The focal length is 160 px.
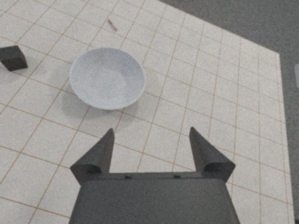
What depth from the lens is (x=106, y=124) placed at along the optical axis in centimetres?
26.8

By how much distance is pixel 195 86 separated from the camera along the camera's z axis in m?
0.341

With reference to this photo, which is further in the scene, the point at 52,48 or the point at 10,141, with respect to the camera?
the point at 52,48

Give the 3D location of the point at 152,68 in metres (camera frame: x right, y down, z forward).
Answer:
(0.007, -0.090, 0.333)

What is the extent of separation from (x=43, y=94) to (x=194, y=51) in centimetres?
32.3

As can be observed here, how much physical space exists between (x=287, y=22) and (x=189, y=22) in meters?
2.406

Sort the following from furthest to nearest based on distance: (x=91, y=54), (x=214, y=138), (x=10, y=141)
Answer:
1. (x=214, y=138)
2. (x=91, y=54)
3. (x=10, y=141)

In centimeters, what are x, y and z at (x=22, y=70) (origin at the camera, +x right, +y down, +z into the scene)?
(-21.2, -7.0, 27.0)

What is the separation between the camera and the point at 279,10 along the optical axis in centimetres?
205.8

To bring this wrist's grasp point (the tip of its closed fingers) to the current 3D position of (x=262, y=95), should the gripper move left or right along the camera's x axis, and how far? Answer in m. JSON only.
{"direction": "right", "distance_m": 0.260}

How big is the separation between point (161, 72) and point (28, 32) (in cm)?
26.0

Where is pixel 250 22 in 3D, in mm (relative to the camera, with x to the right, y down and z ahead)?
(1124, -1000, 1798)

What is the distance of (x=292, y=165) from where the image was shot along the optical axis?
1.199 m

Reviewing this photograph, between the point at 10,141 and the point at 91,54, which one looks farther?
the point at 91,54

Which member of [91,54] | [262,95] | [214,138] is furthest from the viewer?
[262,95]

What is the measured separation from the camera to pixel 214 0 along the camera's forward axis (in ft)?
5.908

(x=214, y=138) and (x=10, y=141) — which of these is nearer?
(x=10, y=141)

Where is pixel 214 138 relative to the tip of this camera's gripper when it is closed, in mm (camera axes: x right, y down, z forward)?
(121, 30, 146)

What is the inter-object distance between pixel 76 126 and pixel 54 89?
7.7 centimetres

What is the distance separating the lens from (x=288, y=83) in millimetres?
1545

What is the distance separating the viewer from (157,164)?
0.859 feet

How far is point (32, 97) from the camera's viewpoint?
0.257 metres

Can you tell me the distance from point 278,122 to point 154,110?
11.07 inches

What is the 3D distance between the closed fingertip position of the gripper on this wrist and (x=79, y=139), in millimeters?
144

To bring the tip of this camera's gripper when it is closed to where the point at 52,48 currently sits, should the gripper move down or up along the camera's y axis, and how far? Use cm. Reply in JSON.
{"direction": "up", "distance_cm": 13.7}

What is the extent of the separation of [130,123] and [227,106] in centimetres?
21.1

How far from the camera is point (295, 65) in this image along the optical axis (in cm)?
165.1
